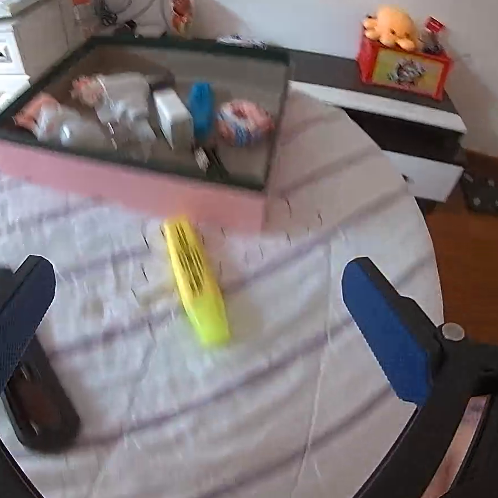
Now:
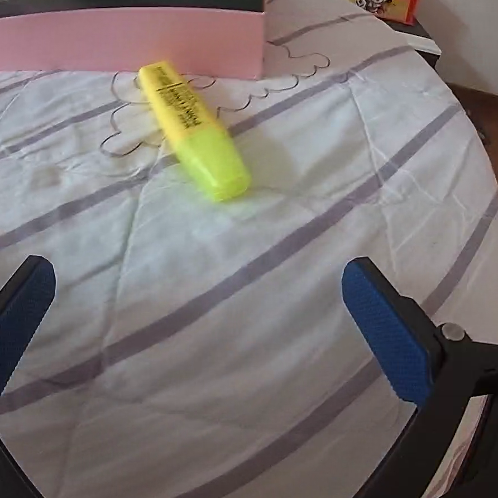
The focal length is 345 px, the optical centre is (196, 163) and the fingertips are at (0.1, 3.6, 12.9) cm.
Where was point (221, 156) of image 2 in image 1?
[212, 320]
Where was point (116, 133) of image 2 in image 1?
[144, 279]
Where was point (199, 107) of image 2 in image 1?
[204, 274]
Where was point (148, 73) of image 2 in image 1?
[172, 234]
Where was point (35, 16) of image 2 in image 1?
[80, 160]
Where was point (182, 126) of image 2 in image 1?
[190, 287]
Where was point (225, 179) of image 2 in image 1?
[211, 337]
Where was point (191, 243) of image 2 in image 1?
[185, 370]
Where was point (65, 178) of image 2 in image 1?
[106, 310]
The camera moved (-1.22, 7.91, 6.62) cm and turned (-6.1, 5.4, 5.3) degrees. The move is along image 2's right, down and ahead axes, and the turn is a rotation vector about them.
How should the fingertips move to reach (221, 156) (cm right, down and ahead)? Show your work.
Same point in image 1: (212, 320)
Lens distortion: too large to triangulate
Estimated depth ≈ 14.5 cm
Right of the camera = (x - centre x) × depth / focal length = (221 - 196) × 14.5 / 345 = 1.1 cm
Down from the camera = (y - centre y) × depth / focal length = (156 - 163) × 14.5 / 345 = -0.3 cm
From the fingertips = (right, down, depth) - fingertips = (1.1, -0.3, 14.5) - (0.1, 3.6, 12.9) = (1.0, -3.9, 1.6) cm
Between the fingers? no
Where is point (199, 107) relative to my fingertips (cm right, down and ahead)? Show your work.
Same point in image 1: (204, 274)
Lens distortion: small
With the camera's turn undone = (204, 274) rotated by (6.1, -5.4, -5.3) degrees = (180, 235)
Shift in y = 235 - 107 = 128 px
Pixels from centre = 235 - 163 = 72 px
Depth = (focal length × move down - pixels from centre × move ahead) / shift = (345 × 7.91 - 72 × 6.62) / 128 = (2728.95 - 476.64) / 128 = 2252.31 / 128 = 17.6 cm
Right of the camera = (x - centre x) × depth / focal length = (199 - 196) × 17.6 / 345 = 0.2 cm
Down from the camera = (y - centre y) × depth / focal length = (107 - 163) × 17.6 / 345 = -2.9 cm
From the fingertips = (right, down, depth) - fingertips = (0.2, -2.9, 17.6) - (0.1, 3.6, 12.9) = (0.1, -6.5, 4.7) cm
Between the fingers? no
